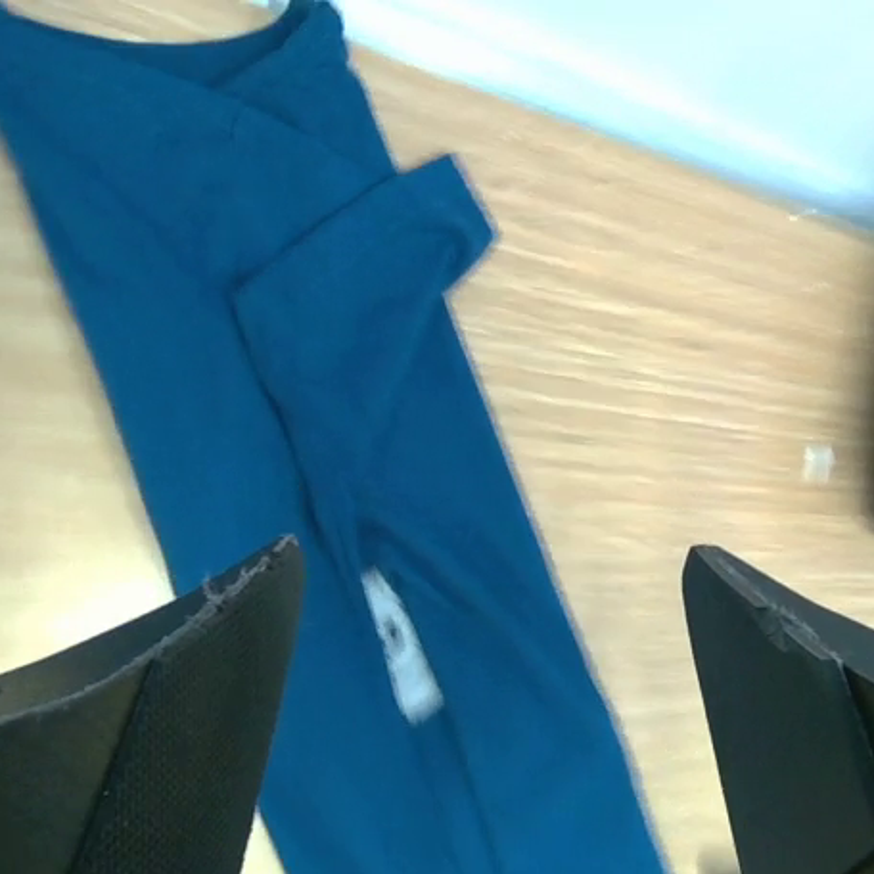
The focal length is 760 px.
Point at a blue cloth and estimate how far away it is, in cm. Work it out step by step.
Pixel: (255, 273)
Edge pixels: (154, 526), (482, 397)
Apparent span = √((482 − 154)² + (526 − 397)²) = 352 px
True span ≈ 17.6 cm
Distance = focal length × true span ÷ apparent span = 760 × 17.6 ÷ 352 = 38.0 cm
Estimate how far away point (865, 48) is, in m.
0.417
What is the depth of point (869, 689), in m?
0.077
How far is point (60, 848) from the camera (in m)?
0.067
